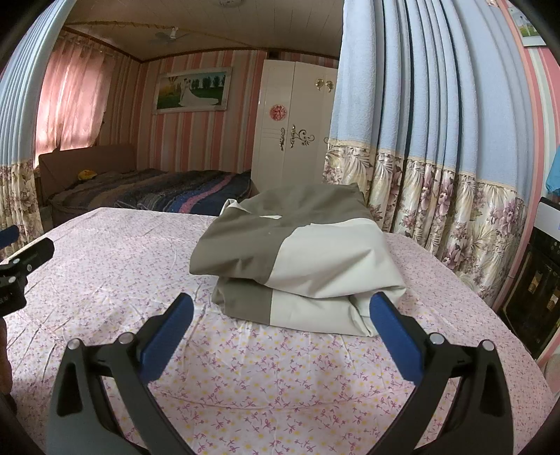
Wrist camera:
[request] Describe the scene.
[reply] A bundle of grey and cream fabric lies on a surface covered with a small floral print, with black gripper fingers with blue-grey pads in the foreground. Behind it is a room with striped walls, a pale cabinet, a framed picture and a bed or sofa with a dark striped cover. Long blue curtains with a floral lower section hang on both sides.
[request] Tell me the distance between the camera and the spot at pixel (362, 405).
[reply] About 0.13 m
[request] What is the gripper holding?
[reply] Nothing
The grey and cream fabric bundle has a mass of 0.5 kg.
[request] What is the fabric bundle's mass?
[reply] 0.5 kg
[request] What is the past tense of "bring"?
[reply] Brought
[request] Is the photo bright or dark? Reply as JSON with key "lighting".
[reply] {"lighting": "bright"}
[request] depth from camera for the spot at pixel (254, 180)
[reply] About 2.64 m
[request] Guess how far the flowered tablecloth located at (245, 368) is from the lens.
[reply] About 0.17 m
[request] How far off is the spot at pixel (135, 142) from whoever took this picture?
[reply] About 2.90 m
